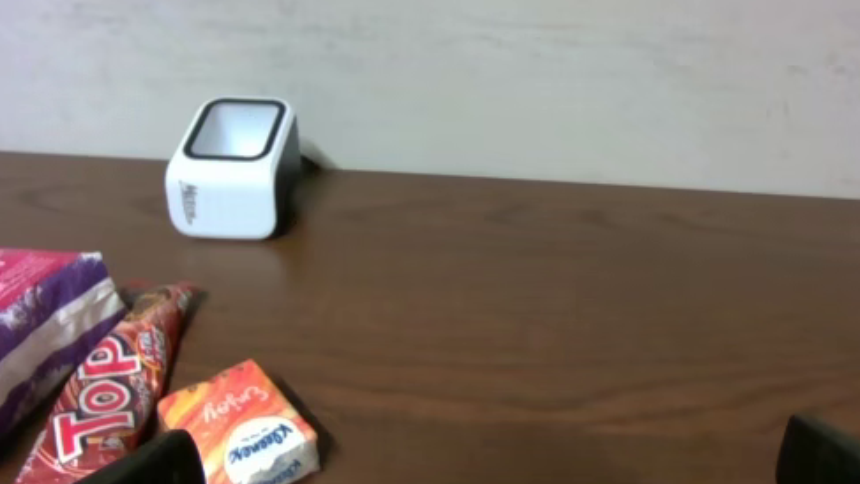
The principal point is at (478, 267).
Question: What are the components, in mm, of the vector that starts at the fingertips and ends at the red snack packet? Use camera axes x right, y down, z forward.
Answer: [-193, 31, 207]

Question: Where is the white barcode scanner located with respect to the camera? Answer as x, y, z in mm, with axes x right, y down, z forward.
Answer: [-196, -84, 458]

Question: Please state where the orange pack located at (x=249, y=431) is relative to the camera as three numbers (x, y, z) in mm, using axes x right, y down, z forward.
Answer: [-106, 76, 264]

